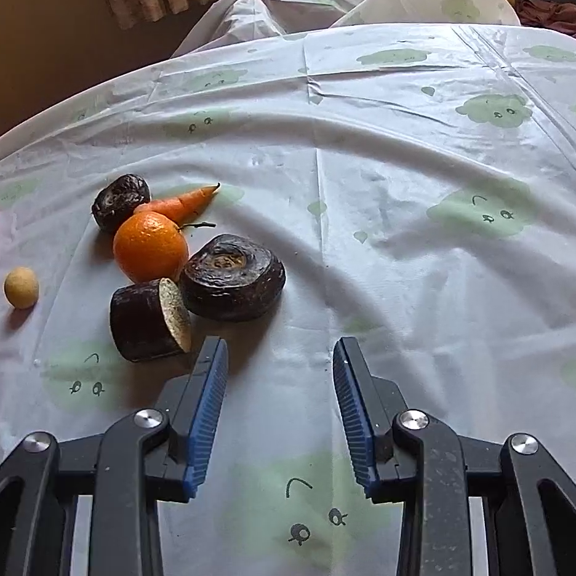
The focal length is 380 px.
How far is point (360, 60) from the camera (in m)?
0.327
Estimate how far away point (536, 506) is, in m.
0.049
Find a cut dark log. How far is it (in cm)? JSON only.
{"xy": [151, 320], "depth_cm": 14.9}
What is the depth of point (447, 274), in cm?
16.6
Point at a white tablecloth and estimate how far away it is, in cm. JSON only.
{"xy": [466, 212], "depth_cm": 18.7}
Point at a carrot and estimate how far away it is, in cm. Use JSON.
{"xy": [183, 201], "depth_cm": 22.8}
